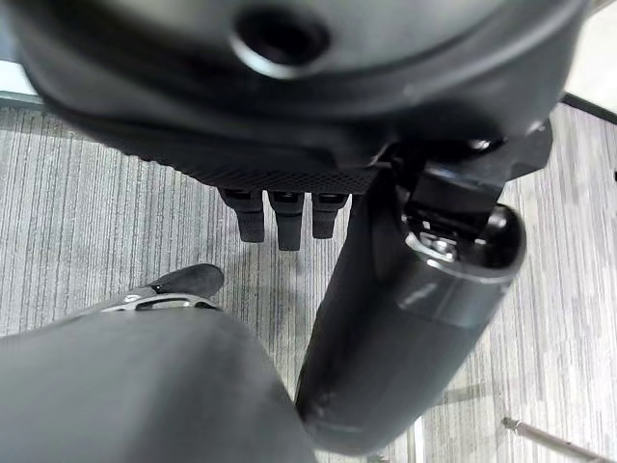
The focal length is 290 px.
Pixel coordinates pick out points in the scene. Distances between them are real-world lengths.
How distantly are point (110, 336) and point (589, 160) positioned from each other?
149.2cm

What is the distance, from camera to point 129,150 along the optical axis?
0.069 metres

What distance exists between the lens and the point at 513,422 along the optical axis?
784mm

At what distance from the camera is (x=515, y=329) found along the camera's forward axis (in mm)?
838

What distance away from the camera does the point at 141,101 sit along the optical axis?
0.054 meters

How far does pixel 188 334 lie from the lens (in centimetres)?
16.1

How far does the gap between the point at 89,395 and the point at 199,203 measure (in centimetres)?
51.9

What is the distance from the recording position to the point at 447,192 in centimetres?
6.1

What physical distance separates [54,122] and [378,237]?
68.8 centimetres

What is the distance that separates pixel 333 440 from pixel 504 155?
0.316ft

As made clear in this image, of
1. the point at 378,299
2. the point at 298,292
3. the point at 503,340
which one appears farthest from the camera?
the point at 503,340

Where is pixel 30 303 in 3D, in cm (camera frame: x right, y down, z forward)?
(-48.1, 9.9, 48.0)

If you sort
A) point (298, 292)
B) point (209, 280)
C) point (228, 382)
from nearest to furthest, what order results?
point (228, 382), point (209, 280), point (298, 292)

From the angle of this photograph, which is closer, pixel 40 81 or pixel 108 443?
pixel 40 81

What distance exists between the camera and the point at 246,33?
4.5 cm

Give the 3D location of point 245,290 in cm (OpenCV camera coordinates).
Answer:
(-15.6, 9.7, 59.6)

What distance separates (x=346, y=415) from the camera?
0.299 feet

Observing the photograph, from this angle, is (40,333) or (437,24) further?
(40,333)

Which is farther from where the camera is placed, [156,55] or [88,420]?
[88,420]

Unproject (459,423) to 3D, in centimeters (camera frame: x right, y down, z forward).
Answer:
(33.9, 44.7, 72.9)

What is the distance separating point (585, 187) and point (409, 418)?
53.99 inches

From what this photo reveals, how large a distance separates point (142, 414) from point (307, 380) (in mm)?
59

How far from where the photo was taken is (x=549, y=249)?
0.940 meters
